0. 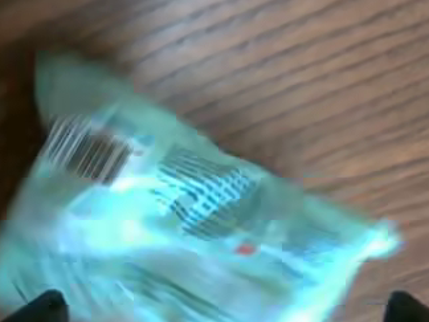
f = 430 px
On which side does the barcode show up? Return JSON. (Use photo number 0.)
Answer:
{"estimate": "left"}
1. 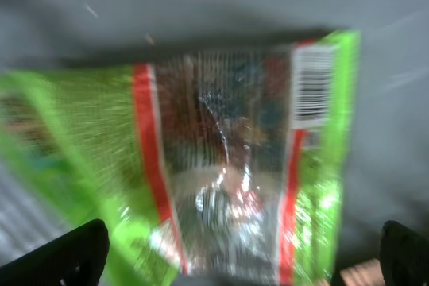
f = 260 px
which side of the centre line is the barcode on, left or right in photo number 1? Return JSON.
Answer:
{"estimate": "right"}
